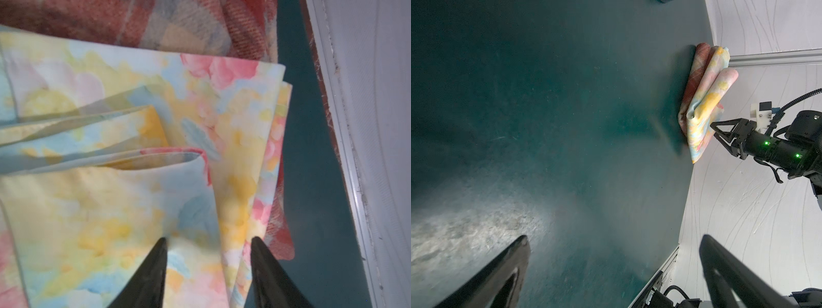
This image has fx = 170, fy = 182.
<question>Distance the end effector must still advance to draw even with the floral skirt located at (114, 200) (meters)? Return JSON.</question>
<answer>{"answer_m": 0.005}</answer>
<question>In the picture from the camera on the wrist, what's the up/down difference between the floral skirt located at (114, 200) and the gripper's direction line (meters)? Return JSON. Use signs: + is down.</question>
<answer>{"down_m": -0.028}</answer>
<question>How far must I push the gripper forward so the fingertips line up with the red-brown plaid skirt located at (167, 24) (meters)? Return JSON.</question>
<answer>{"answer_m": 0.051}</answer>
<question>Please state the horizontal and vertical adjustment that aligns the gripper's axis with the red-brown plaid skirt located at (167, 24). In meters, please. Return JSON. Count right and down as positive.</question>
<answer>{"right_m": -0.020, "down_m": -0.104}</answer>
<question>lateral offset of the floral skirt located at (114, 200) from the gripper fingers (meters)? Return JSON. Positive means right.</question>
<answer>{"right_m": -0.045}</answer>
